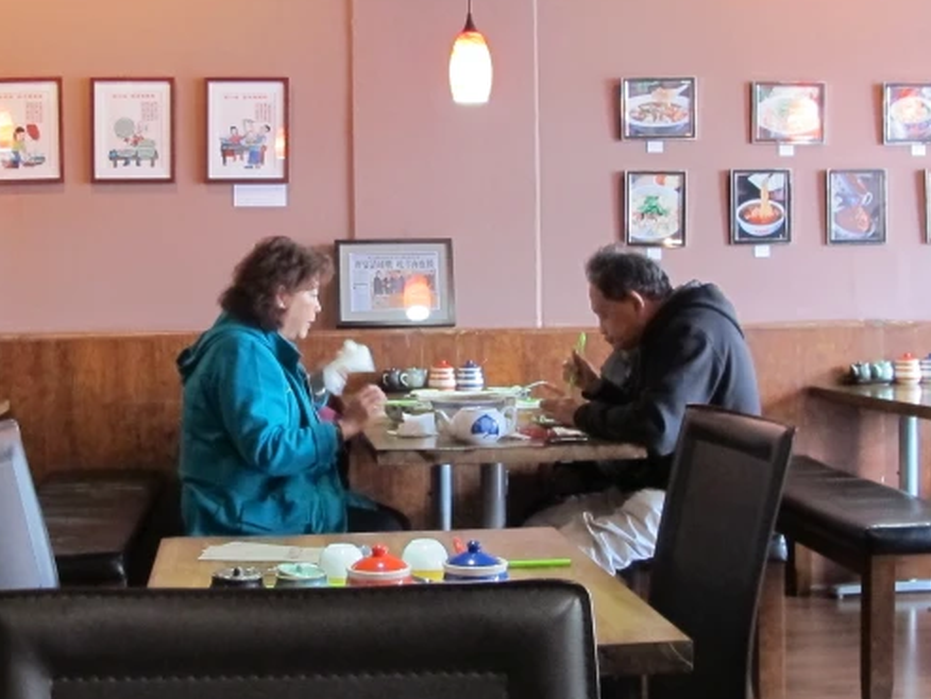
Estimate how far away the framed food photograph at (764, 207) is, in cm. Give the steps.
Edges: (759, 170), (759, 245)
Real size ~ 32.4 cm
Apparent size = 245 - 170 = 75 px
Focal length ~ 1310 px
Depth = focal length * real size / apparent size = 1310 * 32.4 / 75 = 565.9 cm
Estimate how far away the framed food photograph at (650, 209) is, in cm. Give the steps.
Edges: (654, 171), (654, 247)
Real size ~ 32.3 cm
Apparent size = 247 - 171 = 76 px
Depth = focal length * real size / apparent size = 1310 * 32.3 / 76 = 556.7 cm
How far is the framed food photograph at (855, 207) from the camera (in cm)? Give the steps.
Edges: (855, 169), (855, 245)
Real size ~ 32.9 cm
Apparent size = 245 - 169 = 76 px
Depth = focal length * real size / apparent size = 1310 * 32.9 / 76 = 567.1 cm
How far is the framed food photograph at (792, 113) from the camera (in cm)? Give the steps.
Edges: (750, 113), (824, 113)
Real size ~ 31.9 cm
Apparent size = 824 - 750 = 74 px
Depth = focal length * real size / apparent size = 1310 * 31.9 / 74 = 564.7 cm
